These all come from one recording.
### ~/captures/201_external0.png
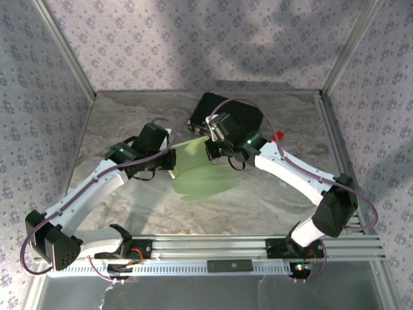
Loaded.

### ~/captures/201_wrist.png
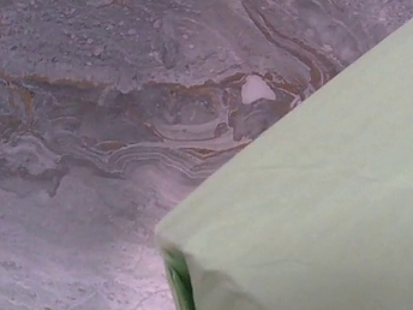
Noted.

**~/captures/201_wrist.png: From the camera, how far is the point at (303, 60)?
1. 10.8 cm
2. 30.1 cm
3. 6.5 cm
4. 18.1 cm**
2. 30.1 cm

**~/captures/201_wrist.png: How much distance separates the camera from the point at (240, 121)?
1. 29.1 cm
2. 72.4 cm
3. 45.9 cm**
1. 29.1 cm

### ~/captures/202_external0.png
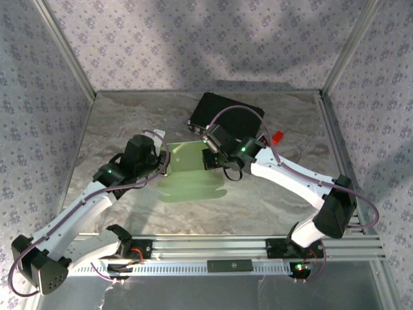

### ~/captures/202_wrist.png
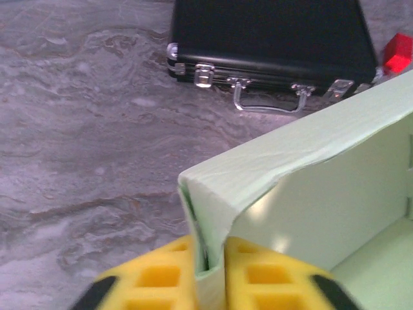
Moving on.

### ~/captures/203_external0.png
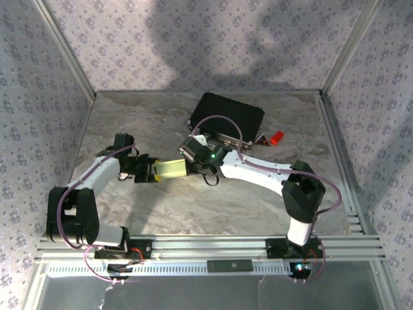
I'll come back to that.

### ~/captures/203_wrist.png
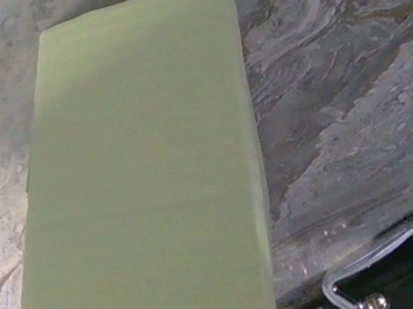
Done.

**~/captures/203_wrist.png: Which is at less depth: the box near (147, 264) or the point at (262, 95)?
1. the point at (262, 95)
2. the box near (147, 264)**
2. the box near (147, 264)

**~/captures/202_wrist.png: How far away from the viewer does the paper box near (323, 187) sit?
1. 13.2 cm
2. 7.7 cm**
1. 13.2 cm

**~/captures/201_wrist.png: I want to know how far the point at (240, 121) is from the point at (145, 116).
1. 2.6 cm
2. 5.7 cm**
2. 5.7 cm

